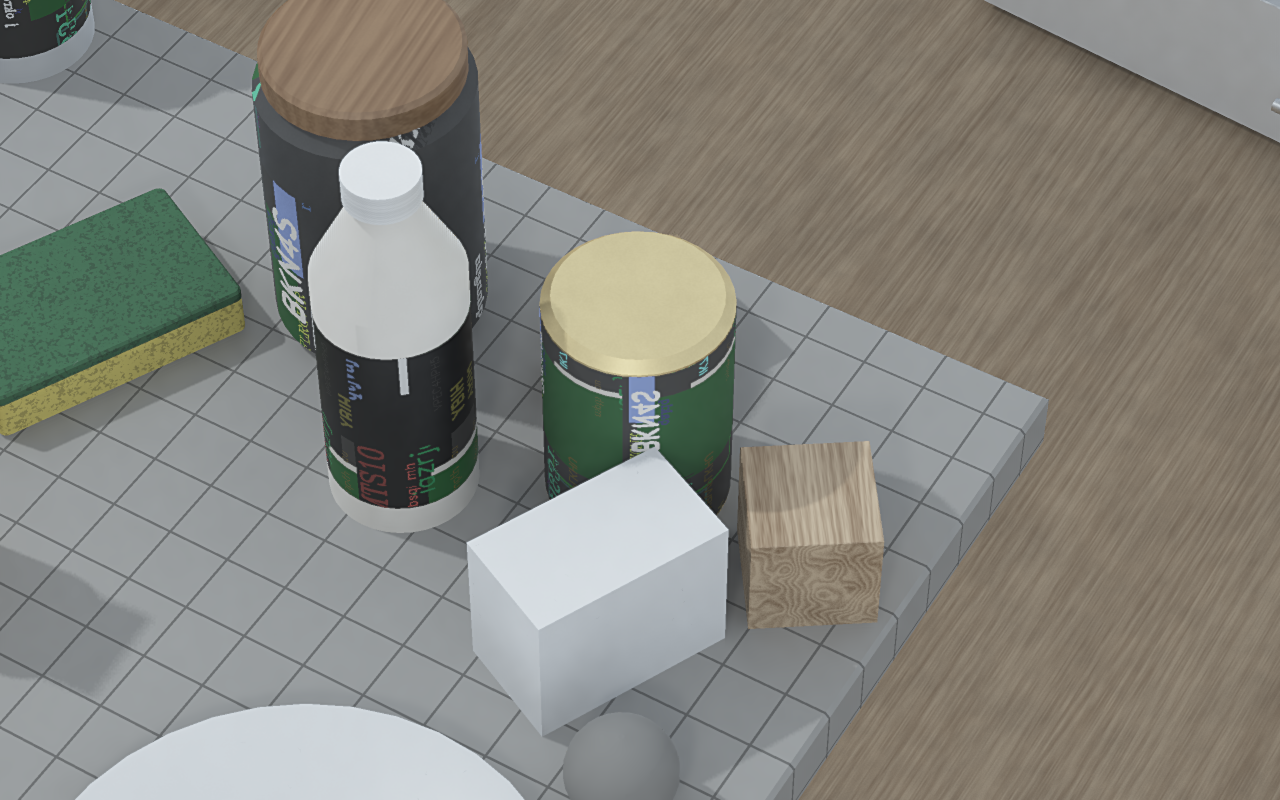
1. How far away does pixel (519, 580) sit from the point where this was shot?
1.24 m.
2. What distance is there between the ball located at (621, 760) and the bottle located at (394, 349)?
0.18 m.
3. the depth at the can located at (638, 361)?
1.25 m.
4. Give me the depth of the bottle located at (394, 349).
1.26 m.
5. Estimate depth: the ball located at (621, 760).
1.22 m.
